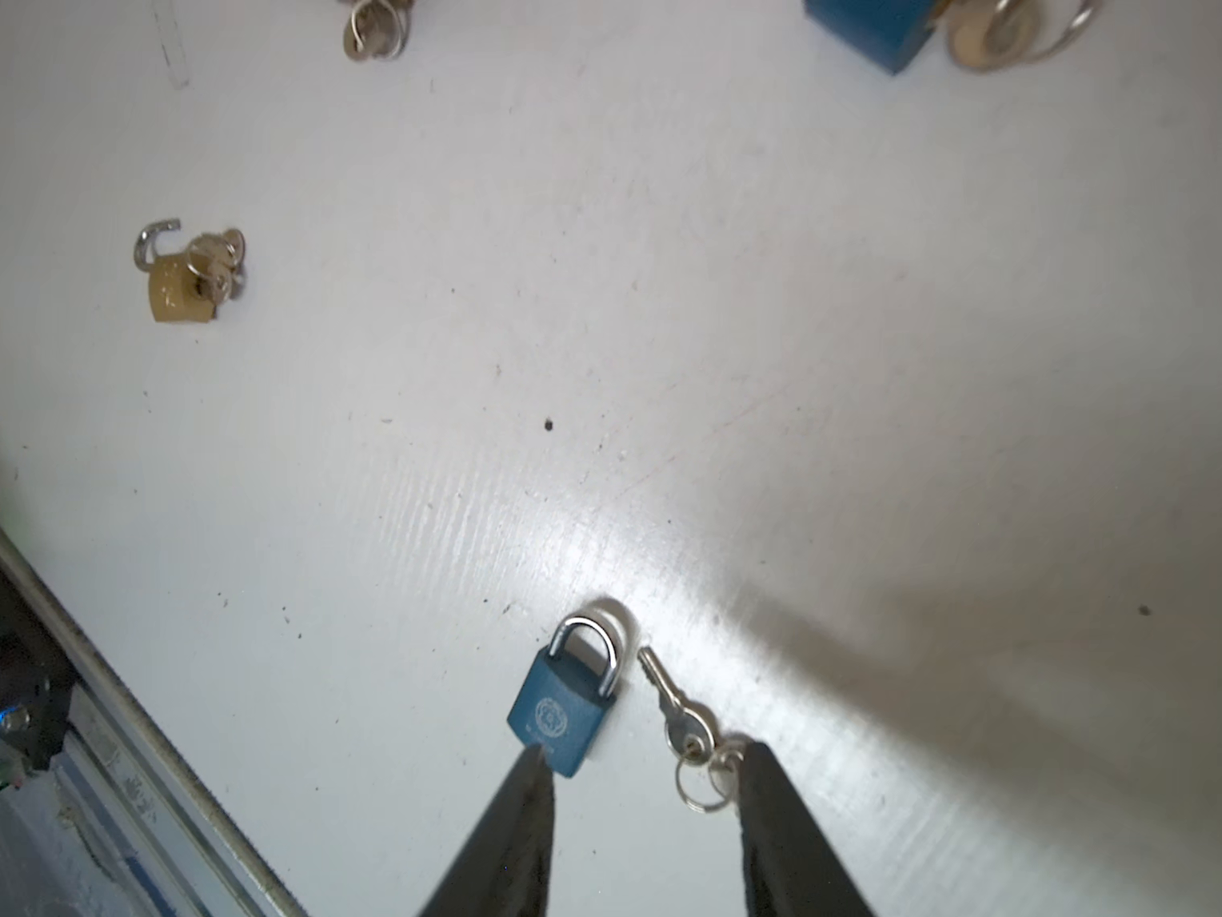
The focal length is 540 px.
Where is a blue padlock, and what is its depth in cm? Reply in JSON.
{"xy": [561, 705], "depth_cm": 14.5}
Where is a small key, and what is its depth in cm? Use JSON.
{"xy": [689, 722], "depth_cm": 14.1}
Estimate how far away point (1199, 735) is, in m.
0.099
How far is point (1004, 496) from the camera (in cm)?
11.0
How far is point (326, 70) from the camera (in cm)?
18.1
